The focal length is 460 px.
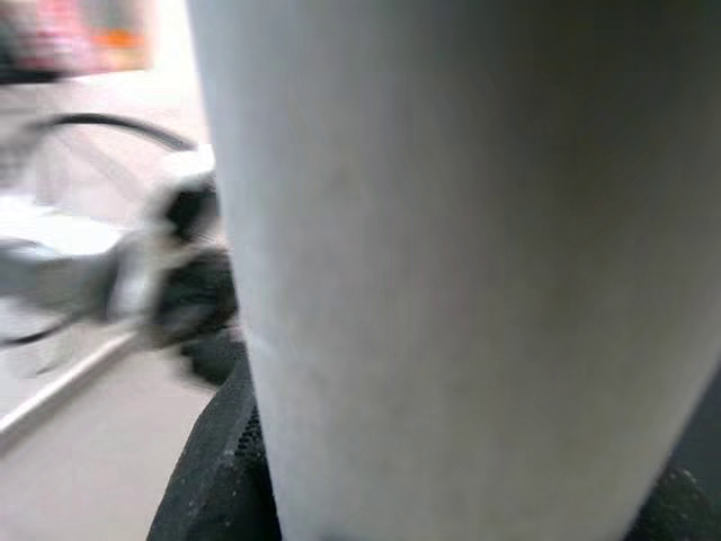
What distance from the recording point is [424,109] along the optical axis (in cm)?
4.0

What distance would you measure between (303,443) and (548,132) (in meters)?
0.05

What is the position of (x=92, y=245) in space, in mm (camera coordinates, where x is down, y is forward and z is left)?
(-12, 277, 162)

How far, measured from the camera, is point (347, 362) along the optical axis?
0.05 m

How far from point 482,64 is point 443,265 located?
0.060ft

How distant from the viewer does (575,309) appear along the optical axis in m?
0.04

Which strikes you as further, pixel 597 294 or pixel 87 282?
pixel 87 282

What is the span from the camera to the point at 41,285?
28.3cm

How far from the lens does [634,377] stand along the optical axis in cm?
5.0

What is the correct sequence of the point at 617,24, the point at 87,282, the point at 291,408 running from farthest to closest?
the point at 87,282, the point at 291,408, the point at 617,24

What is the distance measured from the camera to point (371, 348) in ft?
0.17

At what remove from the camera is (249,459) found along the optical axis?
0.06 meters

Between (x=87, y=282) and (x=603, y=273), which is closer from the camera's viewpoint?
(x=603, y=273)

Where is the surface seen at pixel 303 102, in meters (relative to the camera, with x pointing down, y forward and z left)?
(-0.015, 0.043, 0.005)

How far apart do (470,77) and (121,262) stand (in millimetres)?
273

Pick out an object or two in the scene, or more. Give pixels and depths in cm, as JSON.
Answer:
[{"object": "leg", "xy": [452, 259], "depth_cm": 4.5}]

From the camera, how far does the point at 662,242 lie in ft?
0.14
